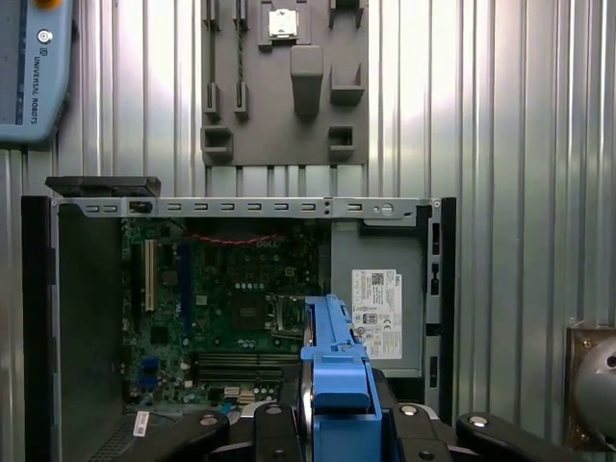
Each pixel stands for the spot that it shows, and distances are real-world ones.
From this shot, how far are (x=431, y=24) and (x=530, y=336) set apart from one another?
413 mm

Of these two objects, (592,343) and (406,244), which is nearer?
(406,244)

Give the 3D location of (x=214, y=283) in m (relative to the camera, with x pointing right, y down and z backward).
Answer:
(-0.115, 0.058, -0.466)

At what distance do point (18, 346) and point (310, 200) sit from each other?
17.95 inches

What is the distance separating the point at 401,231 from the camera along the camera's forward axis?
0.32 metres

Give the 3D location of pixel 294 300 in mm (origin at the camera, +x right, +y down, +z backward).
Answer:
(-17, 78, -459)

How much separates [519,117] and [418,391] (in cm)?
36.1

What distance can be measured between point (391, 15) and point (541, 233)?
33.2cm

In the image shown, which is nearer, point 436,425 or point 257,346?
point 436,425

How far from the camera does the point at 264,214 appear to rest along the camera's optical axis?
0.31 meters

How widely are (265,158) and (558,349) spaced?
443 millimetres

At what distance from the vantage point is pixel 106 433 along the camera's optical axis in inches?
16.87

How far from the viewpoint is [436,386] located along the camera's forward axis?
12.44 inches

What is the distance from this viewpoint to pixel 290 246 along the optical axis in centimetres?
46.3

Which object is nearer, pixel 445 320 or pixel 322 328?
pixel 322 328

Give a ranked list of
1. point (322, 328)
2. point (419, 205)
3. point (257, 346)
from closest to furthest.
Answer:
point (322, 328), point (419, 205), point (257, 346)

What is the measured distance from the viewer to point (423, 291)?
32.1 centimetres

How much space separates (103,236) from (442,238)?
13.81 inches

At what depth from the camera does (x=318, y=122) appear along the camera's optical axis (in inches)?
18.50

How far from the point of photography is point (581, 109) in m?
0.47

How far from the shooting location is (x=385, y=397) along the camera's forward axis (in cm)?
12.0

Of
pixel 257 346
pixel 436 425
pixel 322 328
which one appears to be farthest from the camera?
pixel 257 346

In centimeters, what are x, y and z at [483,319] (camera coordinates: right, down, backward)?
(22.2, 10.5, -47.9)
